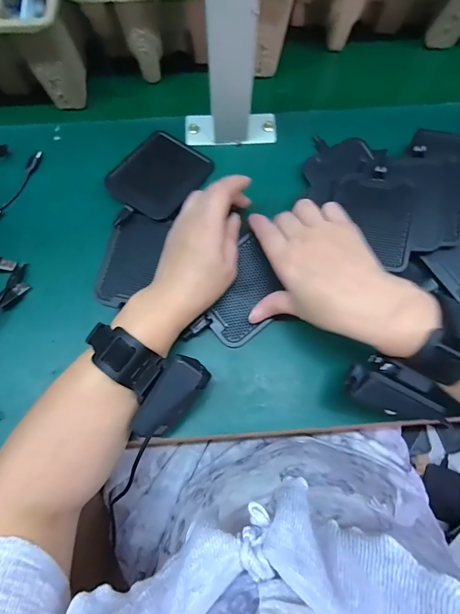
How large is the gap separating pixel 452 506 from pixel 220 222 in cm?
77.6

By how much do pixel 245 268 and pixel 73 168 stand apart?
0.739ft

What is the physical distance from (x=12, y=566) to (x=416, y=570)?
246 mm

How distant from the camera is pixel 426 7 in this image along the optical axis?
427 millimetres

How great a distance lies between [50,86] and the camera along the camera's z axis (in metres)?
0.39

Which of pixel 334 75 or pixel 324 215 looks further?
pixel 334 75

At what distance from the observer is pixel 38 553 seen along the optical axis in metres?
0.24

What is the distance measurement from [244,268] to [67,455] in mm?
216

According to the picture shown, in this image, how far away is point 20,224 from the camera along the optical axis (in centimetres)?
37.0

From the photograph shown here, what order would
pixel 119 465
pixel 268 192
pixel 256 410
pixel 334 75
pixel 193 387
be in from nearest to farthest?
1. pixel 193 387
2. pixel 256 410
3. pixel 268 192
4. pixel 119 465
5. pixel 334 75

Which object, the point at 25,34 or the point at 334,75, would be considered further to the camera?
the point at 334,75

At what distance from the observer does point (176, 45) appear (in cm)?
42.5

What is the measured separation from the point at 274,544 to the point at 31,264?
32.7 centimetres

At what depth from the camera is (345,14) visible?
0.40 meters

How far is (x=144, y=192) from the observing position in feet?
1.20

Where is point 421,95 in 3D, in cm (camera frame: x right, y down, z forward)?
(27.1, -30.0, 50.7)

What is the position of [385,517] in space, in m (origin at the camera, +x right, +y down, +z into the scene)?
(0.143, 0.193, 0.328)

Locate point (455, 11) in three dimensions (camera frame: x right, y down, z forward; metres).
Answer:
(0.255, -0.333, 0.404)

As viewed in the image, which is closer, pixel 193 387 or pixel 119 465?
pixel 193 387

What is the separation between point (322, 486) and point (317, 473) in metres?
0.02

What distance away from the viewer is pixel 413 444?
2.403ft

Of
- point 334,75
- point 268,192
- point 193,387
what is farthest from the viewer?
point 334,75

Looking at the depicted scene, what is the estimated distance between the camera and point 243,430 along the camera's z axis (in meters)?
0.33
